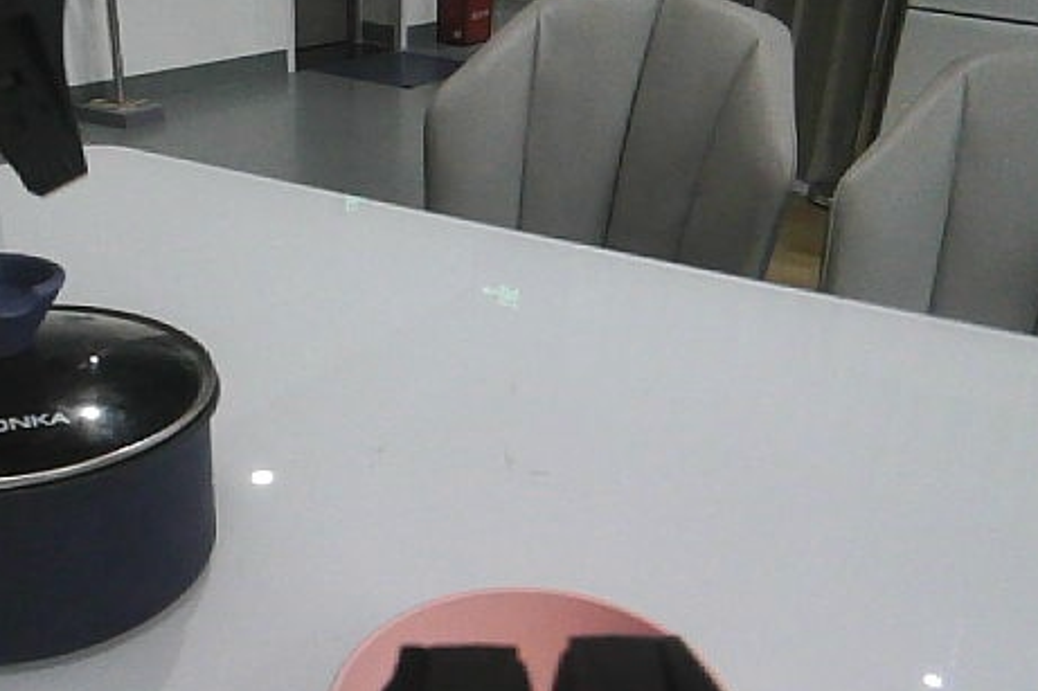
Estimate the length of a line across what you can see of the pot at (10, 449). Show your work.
Actual size ≈ 16.6 cm
Opposite edges: (10, 255), (10, 662)
Size in the image = 662 − 255 = 407 px
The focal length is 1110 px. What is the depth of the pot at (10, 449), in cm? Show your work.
Depth = focal length × actual size / size in the image = 1110 × 16.6 / 407 = 45.3 cm
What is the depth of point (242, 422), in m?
0.650
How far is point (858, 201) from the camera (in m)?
1.219
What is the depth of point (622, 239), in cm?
147.3
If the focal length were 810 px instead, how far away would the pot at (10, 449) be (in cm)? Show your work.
Depth = focal length × actual size / size in the image = 810 × 16.6 / 407 = 33.0 cm
